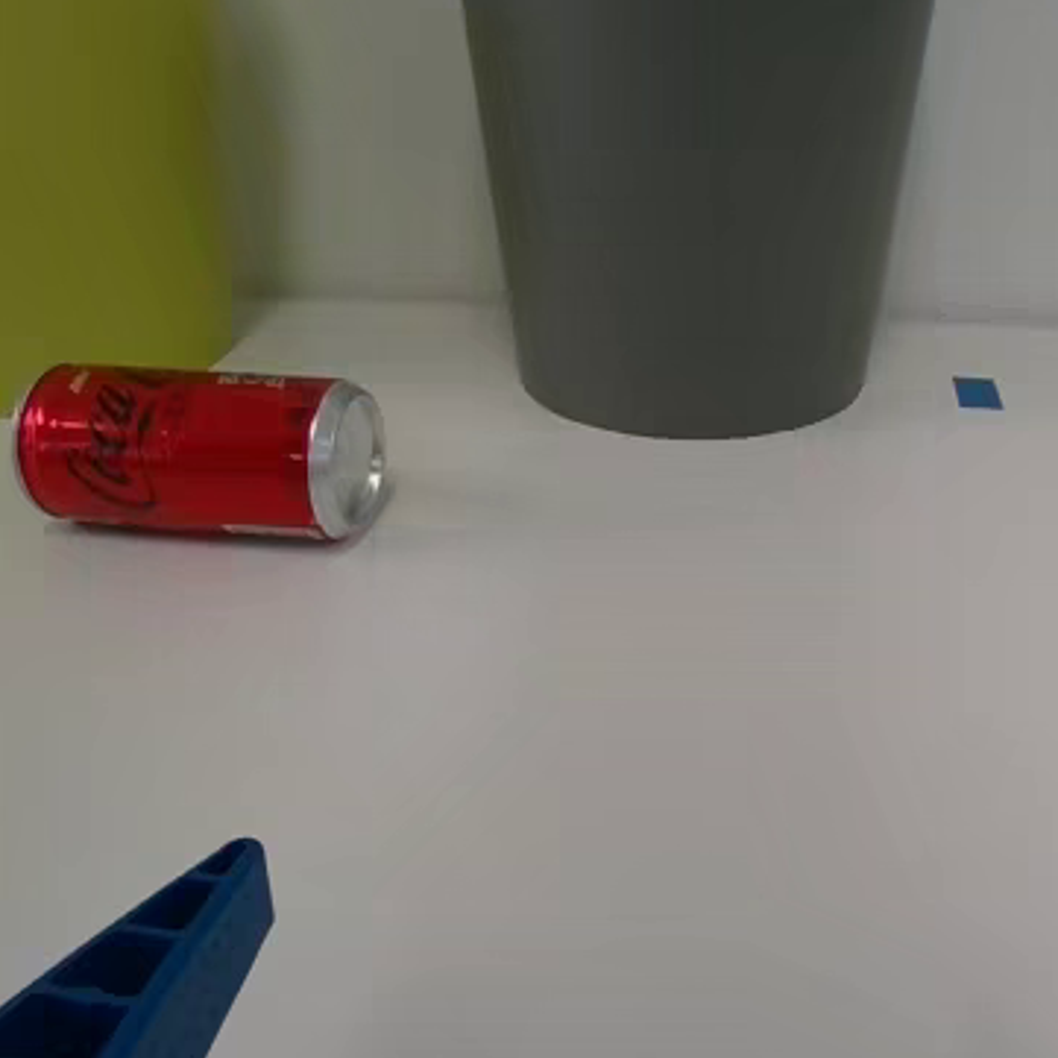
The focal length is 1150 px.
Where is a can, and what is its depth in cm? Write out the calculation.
Position in the image: (200, 455)
Endpoints: (197, 538), (205, 371)
Apparent span = sqrt((205 - 197)^2 + (538 - 371)^2) = 167 px
True span: about 5.4 cm
Distance from the camera = focal length * true span / apparent span = 1150 * 5.4 / 167 = 37.2 cm
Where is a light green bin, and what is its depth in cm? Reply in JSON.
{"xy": [101, 86], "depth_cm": 43.6}
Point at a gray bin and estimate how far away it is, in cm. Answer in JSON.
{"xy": [704, 104], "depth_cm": 39.8}
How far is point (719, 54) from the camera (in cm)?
38.9
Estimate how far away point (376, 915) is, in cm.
24.1
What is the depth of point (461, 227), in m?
0.608
